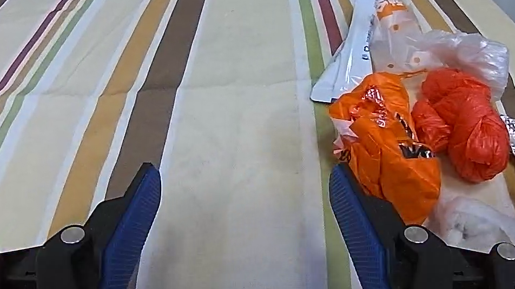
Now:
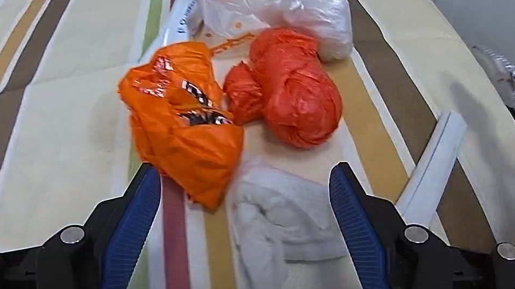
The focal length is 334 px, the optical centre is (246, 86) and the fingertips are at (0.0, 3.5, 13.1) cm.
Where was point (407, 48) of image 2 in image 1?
out of view
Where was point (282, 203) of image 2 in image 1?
[488, 231]
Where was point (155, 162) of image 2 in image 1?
[377, 190]
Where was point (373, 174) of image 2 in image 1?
out of view
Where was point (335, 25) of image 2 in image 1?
[500, 70]
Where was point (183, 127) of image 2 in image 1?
[405, 158]
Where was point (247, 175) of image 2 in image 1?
[458, 206]
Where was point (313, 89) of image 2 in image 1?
[500, 133]
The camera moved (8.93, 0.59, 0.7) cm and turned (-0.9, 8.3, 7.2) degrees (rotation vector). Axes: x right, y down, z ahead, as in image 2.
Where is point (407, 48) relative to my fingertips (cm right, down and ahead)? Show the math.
Same point in image 1: out of view, so can't triangulate
Estimated depth ≈ 24.0 cm
Right of the camera ≈ 12.6 cm
Down from the camera ≈ -3.0 cm
Offset = (right, down, depth) - fingertips = (12.6, -3.0, 24.0) - (0.0, 3.5, 13.1) = (12.6, -6.5, 10.9) cm
Would the fingertips close on that exact spot? no
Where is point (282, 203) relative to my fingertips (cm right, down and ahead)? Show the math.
Same point in image 1: (488, 231)
Lens distortion: too large to triangulate
Estimated depth ≈ 12.6 cm
Right of the camera ≈ 1.4 cm
Down from the camera ≈ 4.6 cm
Offset = (right, down, depth) - fingertips = (1.4, 4.6, 12.6) - (0.0, 3.5, 13.1) = (1.4, 1.1, -0.5) cm
Would the fingertips close on that exact spot? yes
